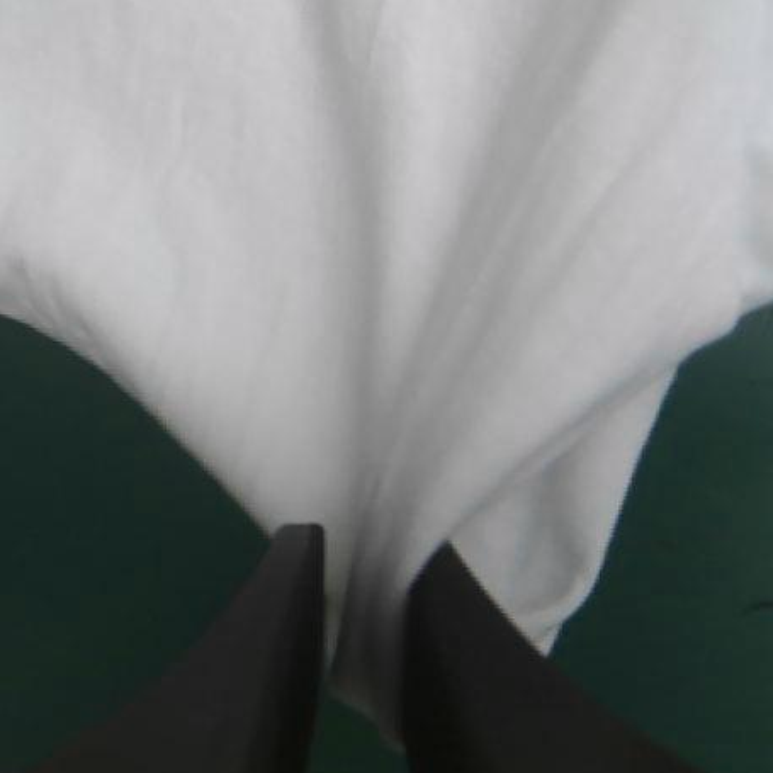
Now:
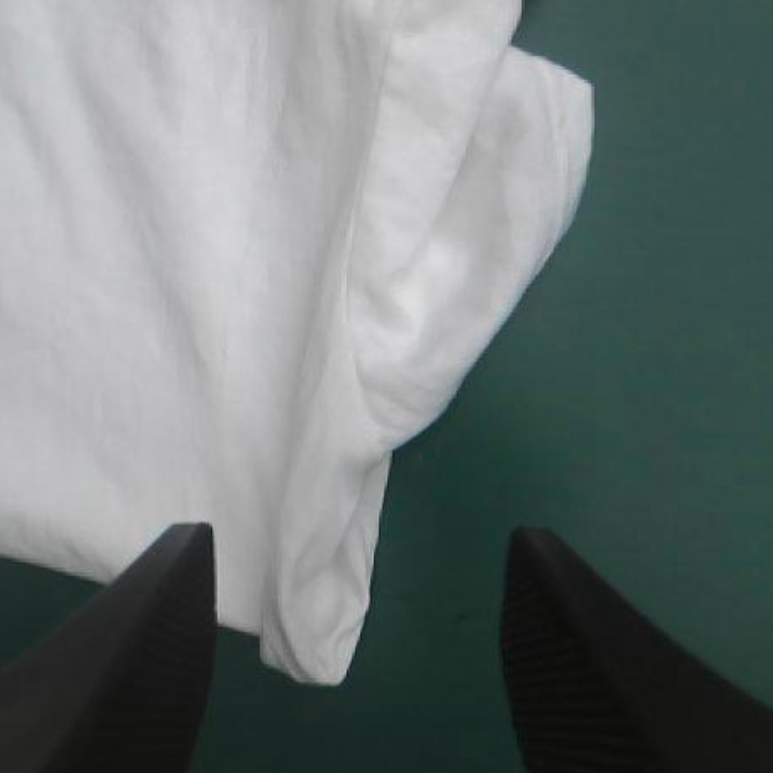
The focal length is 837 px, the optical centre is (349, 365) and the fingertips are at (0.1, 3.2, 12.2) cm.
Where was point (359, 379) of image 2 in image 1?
[750, 163]
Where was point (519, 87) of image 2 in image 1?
out of view
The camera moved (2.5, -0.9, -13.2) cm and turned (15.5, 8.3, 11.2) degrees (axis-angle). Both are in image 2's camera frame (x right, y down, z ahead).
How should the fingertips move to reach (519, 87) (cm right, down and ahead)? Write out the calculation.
Match in image 1: out of view, so can't triangulate
Depth ≈ 26.4 cm
Right of the camera = (x - centre x) * depth / focal length = (519 - 349) * 26.4 / 837 = 5.4 cm
Down from the camera = (y - centre y) * depth / focal length = (87 - 365) * 26.4 / 837 = -8.8 cm
From the fingertips = (right, down, depth) - fingertips = (5.4, -8.8, 26.4) - (0.1, 3.2, 12.2) = (5.3, -12.0, 14.2) cm
Would the fingertips close on that exact spot? no
